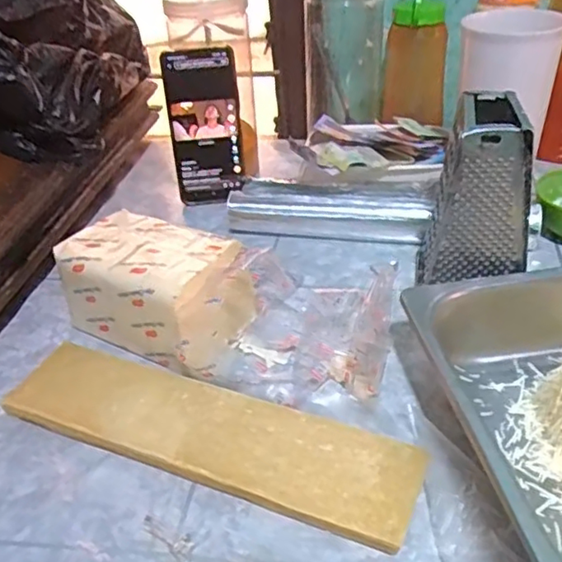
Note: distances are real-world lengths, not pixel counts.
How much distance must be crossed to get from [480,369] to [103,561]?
28.7 centimetres

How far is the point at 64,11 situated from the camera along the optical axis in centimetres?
65.6

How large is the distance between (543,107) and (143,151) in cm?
49.4

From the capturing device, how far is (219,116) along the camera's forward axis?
0.64 meters

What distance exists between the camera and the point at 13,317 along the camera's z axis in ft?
1.77

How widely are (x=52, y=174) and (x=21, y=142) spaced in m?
0.06

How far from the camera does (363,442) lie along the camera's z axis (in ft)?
1.27

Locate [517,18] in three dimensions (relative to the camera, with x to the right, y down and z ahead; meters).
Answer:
(0.207, -0.230, 0.526)

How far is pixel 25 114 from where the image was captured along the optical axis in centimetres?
57.5

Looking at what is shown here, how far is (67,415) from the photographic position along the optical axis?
42.4cm

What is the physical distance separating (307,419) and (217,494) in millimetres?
76

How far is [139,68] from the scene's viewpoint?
28.97 inches

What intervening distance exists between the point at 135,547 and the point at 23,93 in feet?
1.37

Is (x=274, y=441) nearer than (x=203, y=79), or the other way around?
(x=274, y=441)

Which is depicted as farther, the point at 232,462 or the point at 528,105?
the point at 528,105

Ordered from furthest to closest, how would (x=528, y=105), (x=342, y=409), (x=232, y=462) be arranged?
(x=528, y=105)
(x=342, y=409)
(x=232, y=462)

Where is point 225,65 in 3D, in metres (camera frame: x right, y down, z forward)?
(-0.057, -0.221, 0.616)

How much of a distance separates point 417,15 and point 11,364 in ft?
1.73

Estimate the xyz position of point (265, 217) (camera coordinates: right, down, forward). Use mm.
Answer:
(-15, -64, 606)

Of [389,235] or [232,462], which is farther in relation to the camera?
[389,235]

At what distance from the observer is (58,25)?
0.66 metres

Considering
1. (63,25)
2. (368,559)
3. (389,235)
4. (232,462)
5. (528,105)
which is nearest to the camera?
(368,559)

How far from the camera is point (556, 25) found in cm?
51.2
